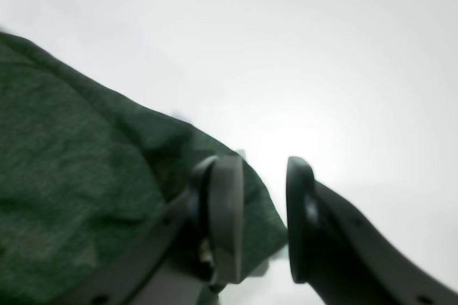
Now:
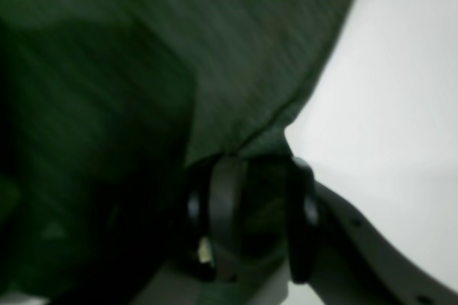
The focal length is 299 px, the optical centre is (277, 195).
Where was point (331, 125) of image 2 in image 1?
out of view
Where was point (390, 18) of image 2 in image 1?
out of view
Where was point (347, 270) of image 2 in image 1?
on the gripper
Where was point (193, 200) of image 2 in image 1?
on the gripper
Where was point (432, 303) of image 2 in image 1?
on the gripper
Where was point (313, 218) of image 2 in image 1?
on the gripper
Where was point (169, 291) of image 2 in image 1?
on the gripper
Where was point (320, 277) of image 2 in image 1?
on the gripper
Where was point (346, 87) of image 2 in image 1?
out of view
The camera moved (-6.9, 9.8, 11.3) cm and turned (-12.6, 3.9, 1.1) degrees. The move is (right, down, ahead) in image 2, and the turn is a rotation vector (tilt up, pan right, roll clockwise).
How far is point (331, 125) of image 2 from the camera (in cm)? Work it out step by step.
In image 1: out of view, so can't triangulate
Estimated depth: about 11.5 cm
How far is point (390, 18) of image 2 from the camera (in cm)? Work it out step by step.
In image 1: out of view, so can't triangulate
Estimated depth: about 10.3 cm
